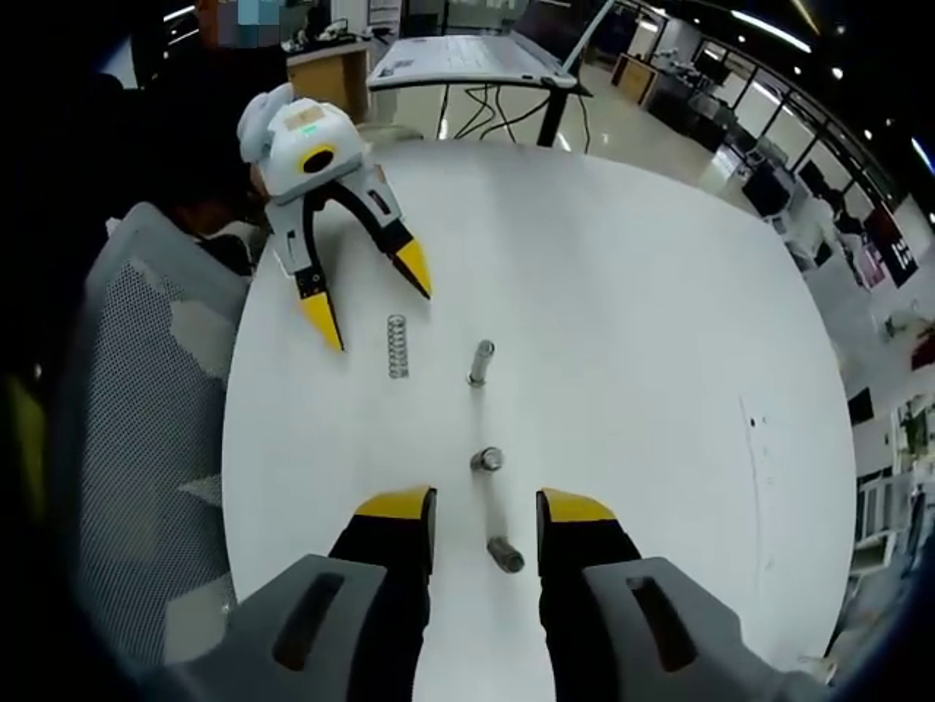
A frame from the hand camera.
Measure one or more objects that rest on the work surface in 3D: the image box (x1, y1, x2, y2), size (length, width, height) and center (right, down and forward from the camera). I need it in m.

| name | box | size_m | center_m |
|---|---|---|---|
| metal bolt | [486, 537, 524, 573] | [0.016, 0.014, 0.058] | [0.022, 0.134, 0.174] |
| metal bolt | [468, 339, 495, 388] | [0.012, 0.012, 0.058] | [0.009, 0.012, 0.228] |

